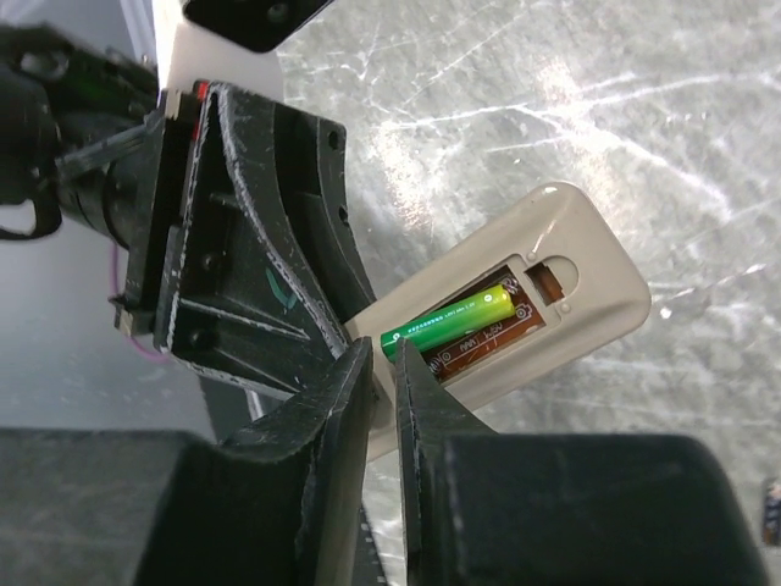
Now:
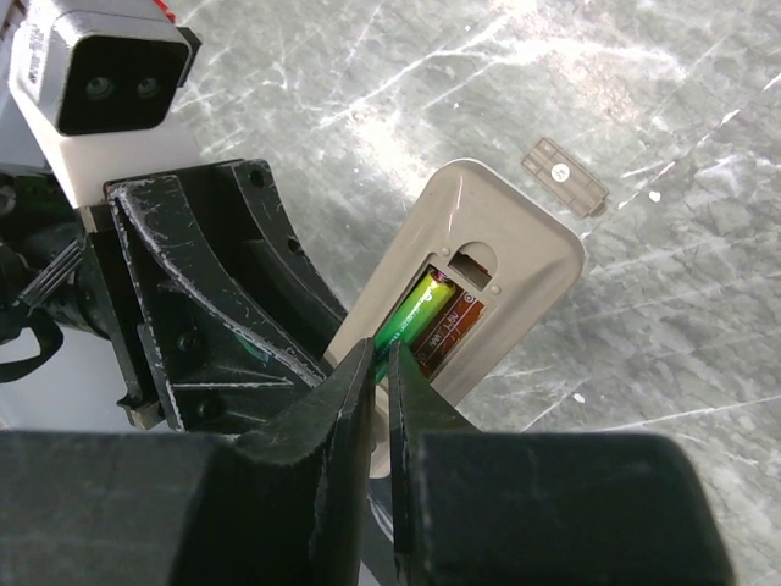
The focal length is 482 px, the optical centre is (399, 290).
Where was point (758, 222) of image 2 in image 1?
[747, 371]
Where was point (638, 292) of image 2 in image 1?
[619, 393]
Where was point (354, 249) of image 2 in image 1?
[367, 254]
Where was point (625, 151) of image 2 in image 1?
[653, 263]
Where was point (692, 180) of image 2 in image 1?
[703, 311]
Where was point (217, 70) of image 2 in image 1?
[302, 35]
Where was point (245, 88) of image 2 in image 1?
[322, 63]
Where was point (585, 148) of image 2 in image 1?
hidden
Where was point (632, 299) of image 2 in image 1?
[611, 398]
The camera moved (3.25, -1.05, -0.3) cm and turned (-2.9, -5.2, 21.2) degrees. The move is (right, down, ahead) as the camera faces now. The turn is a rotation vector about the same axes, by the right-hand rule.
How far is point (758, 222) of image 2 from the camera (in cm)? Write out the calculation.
Match in image 1: (747, 371)
Lens distortion: small
Without the rotation = (747, 371) rotated by (2.9, 5.2, -21.2) degrees = (819, 203)
Shift in x = 819 - 758 = 61 px
Pixels from centre = 819 - 399 = 420 px
Depth = (focal length * move right - pixels from centre * move ahead) / shift = (482 * 3.25 - 420 * (-0.3)) / 61 = (1566.5 - (-126)) / 61 = 1692.5 / 61 = 27.7 cm
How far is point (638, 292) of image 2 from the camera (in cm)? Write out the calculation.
Match in image 1: (619, 393)
Lens distortion: small
Without the rotation = (619, 393) rotated by (2.9, 5.2, -21.2) degrees = (691, 275)
Shift in x = 691 - 638 = 53 px
Pixels from centre = 691 - 399 = 292 px
Depth = (focal length * move right - pixels from centre * move ahead) / shift = (482 * 3.25 - 292 * (-0.3)) / 53 = (1566.5 - (-87.6)) / 53 = 1654.1 / 53 = 31.2 cm
